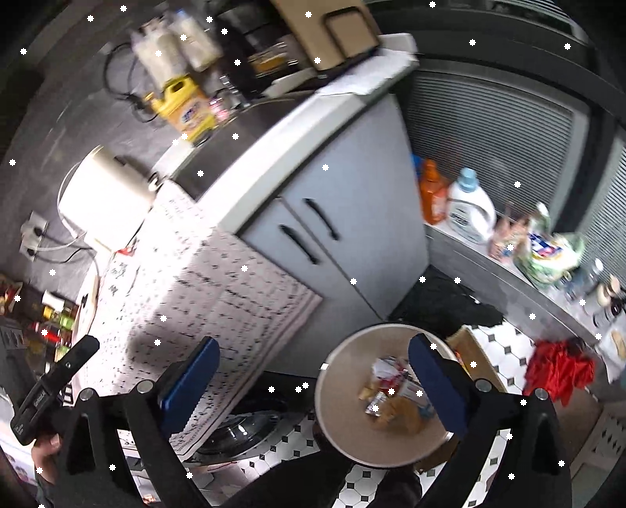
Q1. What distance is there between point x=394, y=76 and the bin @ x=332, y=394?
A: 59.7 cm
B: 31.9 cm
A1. A

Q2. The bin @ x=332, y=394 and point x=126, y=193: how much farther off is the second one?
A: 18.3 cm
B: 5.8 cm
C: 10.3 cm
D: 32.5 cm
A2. B

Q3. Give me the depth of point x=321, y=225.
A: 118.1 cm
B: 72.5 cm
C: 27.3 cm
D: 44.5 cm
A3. D

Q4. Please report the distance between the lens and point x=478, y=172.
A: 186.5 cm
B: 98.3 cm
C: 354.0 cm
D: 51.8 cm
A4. D

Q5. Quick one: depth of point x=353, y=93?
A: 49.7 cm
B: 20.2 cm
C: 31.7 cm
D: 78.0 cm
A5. C

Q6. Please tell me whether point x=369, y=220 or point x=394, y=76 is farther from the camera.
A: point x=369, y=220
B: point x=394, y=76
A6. A

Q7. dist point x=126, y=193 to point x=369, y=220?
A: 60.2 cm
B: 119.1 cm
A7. A

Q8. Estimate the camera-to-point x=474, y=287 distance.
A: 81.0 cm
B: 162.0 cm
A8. A

